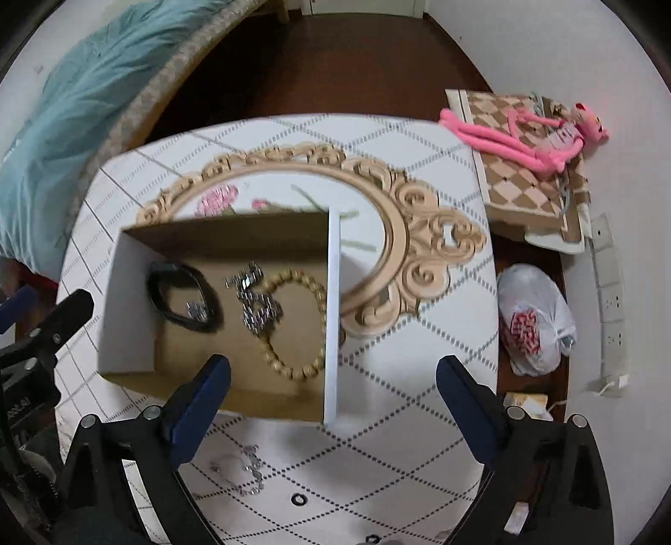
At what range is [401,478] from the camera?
0.519 ft

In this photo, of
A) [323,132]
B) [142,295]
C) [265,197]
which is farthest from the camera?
[323,132]

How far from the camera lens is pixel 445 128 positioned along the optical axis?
253 millimetres

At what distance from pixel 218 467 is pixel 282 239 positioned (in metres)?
0.207

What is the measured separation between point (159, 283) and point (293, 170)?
0.169 meters

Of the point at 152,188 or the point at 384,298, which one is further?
the point at 152,188

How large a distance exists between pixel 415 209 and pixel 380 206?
32 mm

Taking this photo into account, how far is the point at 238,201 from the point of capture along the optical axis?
23.4 cm

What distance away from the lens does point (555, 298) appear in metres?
0.465

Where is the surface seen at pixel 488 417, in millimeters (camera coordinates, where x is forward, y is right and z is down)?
(63, 49, 46)

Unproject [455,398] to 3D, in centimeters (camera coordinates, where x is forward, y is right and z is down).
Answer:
(8.7, 4.8, 4.9)

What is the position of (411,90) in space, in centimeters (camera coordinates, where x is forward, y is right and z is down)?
(88.9, 32.7, -79.3)

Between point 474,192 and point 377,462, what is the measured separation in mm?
262

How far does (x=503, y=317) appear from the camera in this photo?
1.704 feet

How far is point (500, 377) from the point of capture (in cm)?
55.9

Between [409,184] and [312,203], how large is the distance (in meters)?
0.093

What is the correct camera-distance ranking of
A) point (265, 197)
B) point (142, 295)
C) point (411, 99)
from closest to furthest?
1. point (142, 295)
2. point (265, 197)
3. point (411, 99)

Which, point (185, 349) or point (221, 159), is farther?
point (221, 159)

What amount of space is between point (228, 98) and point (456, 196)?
1179 mm

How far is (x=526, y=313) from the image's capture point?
0.462 m

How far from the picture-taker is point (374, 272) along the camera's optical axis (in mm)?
208

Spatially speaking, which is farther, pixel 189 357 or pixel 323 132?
pixel 323 132

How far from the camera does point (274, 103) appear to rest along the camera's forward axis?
886 millimetres
